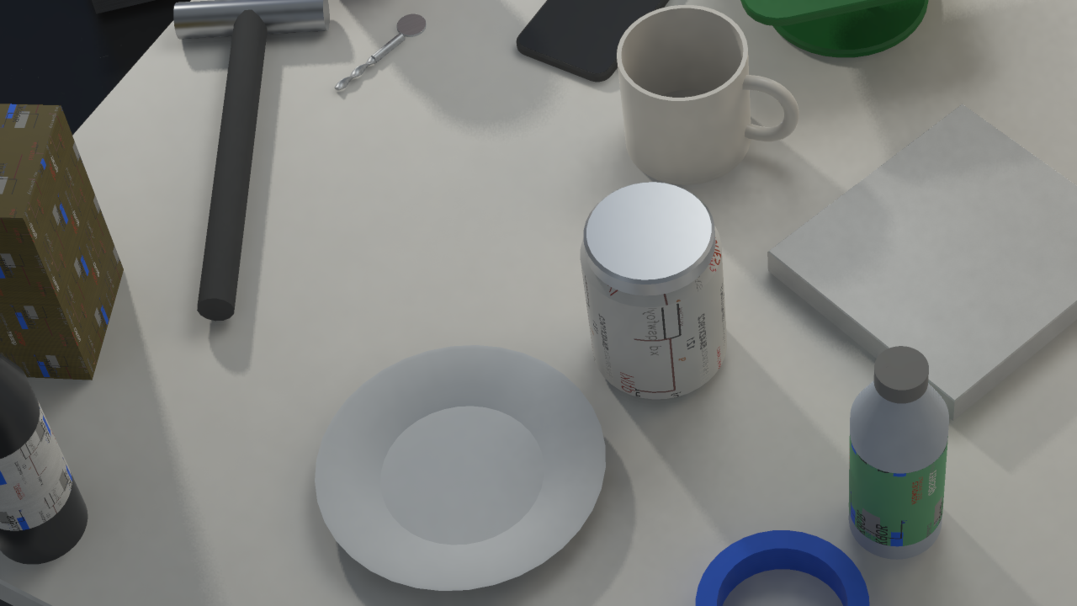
How far back from the lens is the box located at (x=51, y=249) (m)?
Answer:
About 1.47 meters from the camera.
Give the depth of the coin located at (x=411, y=25) relative to the camera. In m, please.
Answer:
The depth is 1.72 meters.
Please give distance of the hammer located at (x=237, y=123) from the coin located at (x=411, y=25). In m, please.
Answer:
Best guess: 0.16 meters.
Depth of the spot at pixel (x=932, y=153) from the viewer (m)?
Answer:
It's 1.57 meters away.
How far away from the viewer does the hammer located at (x=237, y=123) sit (m)?
Answer:
1.65 meters or so.
The spot at pixel (x=647, y=147) is how far from the camera (m)?
Answer:
Somewhere near 1.59 meters.
How far does the spot at pixel (x=117, y=212) lie from the point of view of this shot (m)?
Answer:
That's 1.64 meters.
If I'm looking through this camera, how far away is the spot at pixel (x=1029, y=223) (m)?
Answer:
1.53 meters, roughly.
